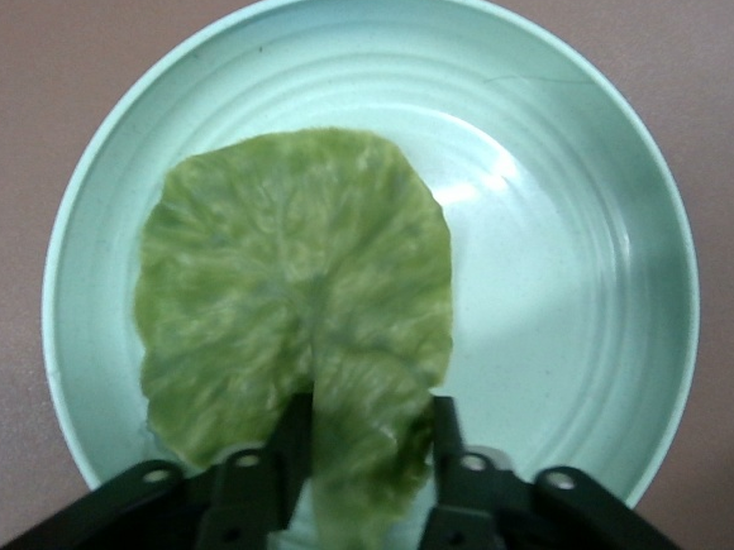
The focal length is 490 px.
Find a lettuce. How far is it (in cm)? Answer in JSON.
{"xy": [299, 285], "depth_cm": 15.2}
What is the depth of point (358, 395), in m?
0.14
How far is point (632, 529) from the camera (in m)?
0.09
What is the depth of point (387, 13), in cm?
15.7
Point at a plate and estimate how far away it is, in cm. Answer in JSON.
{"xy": [589, 196], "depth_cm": 16.7}
